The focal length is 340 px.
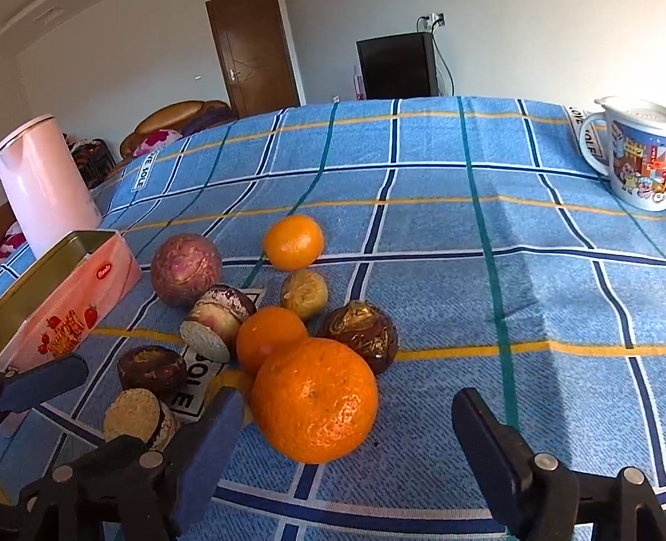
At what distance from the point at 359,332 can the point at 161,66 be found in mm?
4490

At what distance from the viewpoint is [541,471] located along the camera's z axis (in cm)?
5.8

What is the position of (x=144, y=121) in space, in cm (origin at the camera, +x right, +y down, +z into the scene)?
(-218.3, -178.3, 319.5)

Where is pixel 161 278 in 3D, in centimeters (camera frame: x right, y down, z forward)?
(-10.7, 0.3, 19.1)

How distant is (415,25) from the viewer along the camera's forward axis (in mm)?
1466

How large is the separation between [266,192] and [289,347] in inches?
10.24

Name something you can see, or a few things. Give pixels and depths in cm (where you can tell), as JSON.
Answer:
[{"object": "pink kettle", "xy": [44, 183]}, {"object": "printed mug", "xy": [634, 155]}, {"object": "big orange", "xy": [315, 398], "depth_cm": 10.5}]

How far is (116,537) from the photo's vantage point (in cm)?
9.1

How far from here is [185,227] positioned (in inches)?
12.66

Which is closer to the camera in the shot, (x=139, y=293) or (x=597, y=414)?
(x=597, y=414)

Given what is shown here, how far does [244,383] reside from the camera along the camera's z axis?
133mm

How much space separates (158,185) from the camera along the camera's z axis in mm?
442

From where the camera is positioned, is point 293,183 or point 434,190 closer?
point 434,190

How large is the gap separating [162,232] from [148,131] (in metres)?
3.731

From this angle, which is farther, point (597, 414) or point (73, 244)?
point (73, 244)

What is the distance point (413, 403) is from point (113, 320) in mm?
228

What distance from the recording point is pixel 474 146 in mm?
322

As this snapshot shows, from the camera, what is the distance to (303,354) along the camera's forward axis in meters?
0.114
